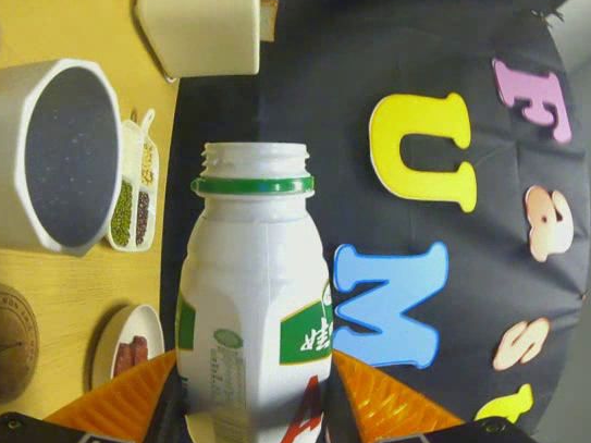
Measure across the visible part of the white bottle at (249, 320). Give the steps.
Actual span ≈ 4.9 cm
Edge pixels: (176, 320), (330, 320)
Span in pixels = 330 − 176 = 154 px
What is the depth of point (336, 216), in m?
0.733
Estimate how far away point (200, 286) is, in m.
0.102
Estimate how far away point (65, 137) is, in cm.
12.6
